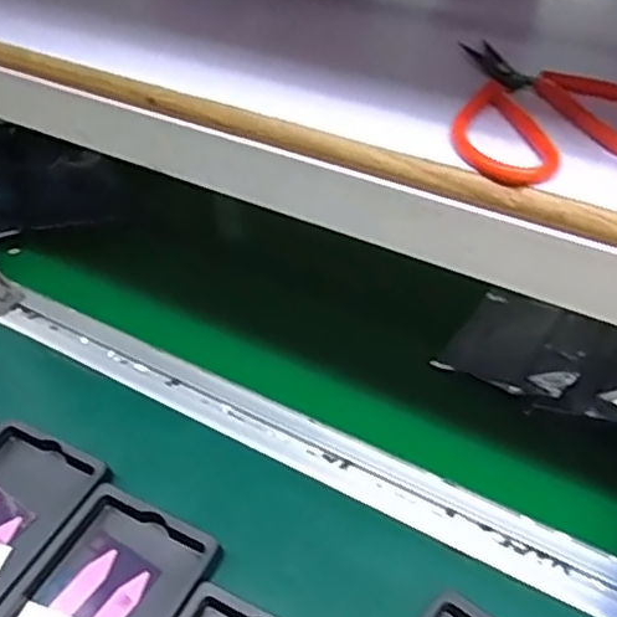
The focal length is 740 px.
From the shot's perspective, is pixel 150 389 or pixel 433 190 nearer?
pixel 433 190

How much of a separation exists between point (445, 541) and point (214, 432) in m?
0.171

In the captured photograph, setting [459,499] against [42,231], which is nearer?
[459,499]

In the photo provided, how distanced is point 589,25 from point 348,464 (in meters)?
0.314

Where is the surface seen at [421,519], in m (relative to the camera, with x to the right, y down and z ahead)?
(0.071, 0.134, 0.472)

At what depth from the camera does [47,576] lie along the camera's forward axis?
0.431m

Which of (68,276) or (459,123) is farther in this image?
(68,276)

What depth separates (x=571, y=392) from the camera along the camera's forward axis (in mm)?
529

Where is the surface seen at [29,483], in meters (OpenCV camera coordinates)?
(-0.186, 0.116, 0.480)

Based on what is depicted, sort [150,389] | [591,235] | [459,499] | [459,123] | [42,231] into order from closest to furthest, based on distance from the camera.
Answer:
[591,235] → [459,123] → [459,499] → [150,389] → [42,231]

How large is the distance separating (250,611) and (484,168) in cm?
26.7

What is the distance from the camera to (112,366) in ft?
1.850

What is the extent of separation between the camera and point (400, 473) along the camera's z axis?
0.496m

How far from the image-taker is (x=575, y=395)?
0.528m

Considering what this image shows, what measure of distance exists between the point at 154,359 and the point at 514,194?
33.9cm

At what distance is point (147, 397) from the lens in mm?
534

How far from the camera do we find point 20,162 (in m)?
0.713

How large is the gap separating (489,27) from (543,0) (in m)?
0.035

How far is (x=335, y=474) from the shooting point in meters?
0.496

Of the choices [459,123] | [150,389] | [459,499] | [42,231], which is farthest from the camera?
[42,231]

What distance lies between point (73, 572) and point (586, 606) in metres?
0.302

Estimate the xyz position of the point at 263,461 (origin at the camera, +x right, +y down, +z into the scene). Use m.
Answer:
(-0.031, 0.104, 0.503)

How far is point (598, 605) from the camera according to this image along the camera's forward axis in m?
0.433
